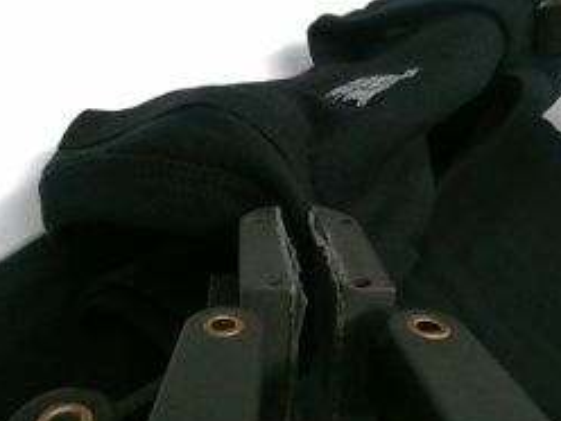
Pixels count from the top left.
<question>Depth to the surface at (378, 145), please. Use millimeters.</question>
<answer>roughly 153 millimeters</answer>
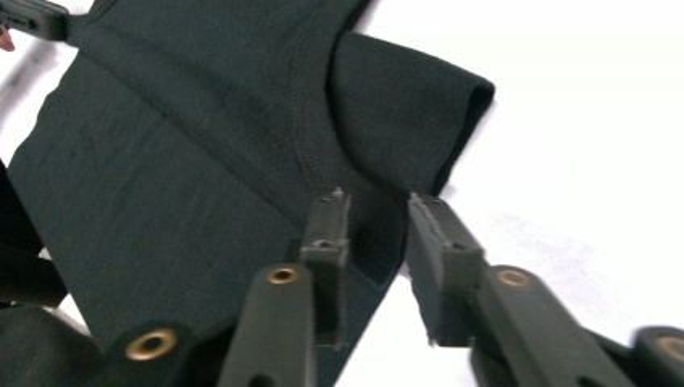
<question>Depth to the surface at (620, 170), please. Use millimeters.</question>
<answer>roughly 101 millimeters</answer>
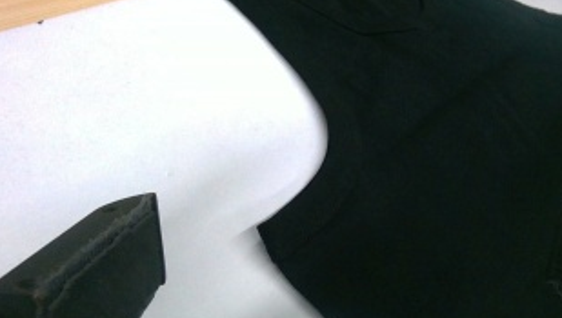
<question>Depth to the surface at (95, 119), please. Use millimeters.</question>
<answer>roughly 206 millimeters</answer>
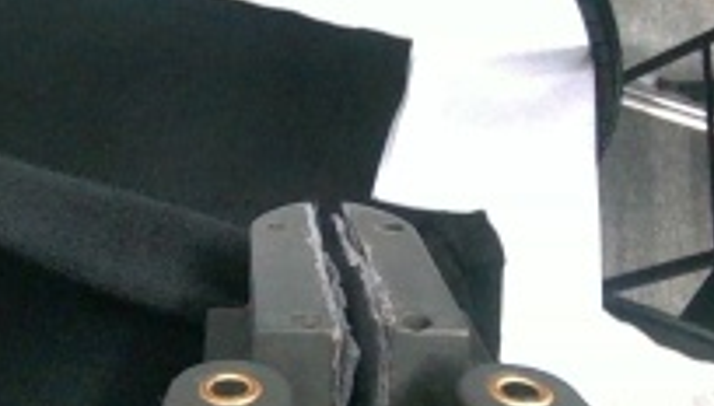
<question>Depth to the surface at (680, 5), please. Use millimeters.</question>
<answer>roughly 1569 millimeters</answer>
